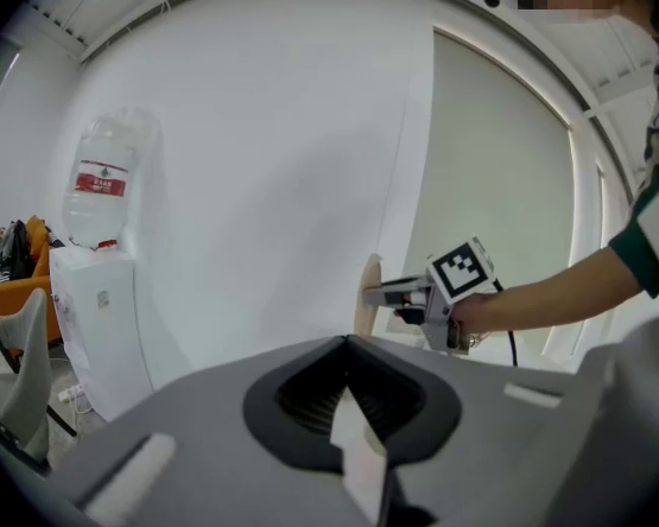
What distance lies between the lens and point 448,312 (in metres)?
0.20

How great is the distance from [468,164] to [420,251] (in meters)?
0.48

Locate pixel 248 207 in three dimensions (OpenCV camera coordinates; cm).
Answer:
(-24.0, -16.4, 49.1)

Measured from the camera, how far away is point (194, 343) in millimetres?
562

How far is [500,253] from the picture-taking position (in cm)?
66.0

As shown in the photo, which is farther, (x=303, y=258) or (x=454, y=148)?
(x=454, y=148)

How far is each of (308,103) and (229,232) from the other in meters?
0.47

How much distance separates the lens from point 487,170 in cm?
60.5

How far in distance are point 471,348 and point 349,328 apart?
0.48 meters

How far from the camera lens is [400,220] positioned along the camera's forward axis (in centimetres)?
48.8

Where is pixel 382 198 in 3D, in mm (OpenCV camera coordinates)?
(153, -186, 481)

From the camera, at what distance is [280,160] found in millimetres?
470

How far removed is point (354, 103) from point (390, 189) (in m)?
0.31

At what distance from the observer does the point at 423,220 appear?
638 millimetres

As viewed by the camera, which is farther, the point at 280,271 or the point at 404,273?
the point at 404,273

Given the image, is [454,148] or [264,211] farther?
[454,148]

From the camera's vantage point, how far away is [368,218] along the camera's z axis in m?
0.49

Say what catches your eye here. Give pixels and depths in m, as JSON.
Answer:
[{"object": "toothbrush", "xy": [369, 283], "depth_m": 0.302}]
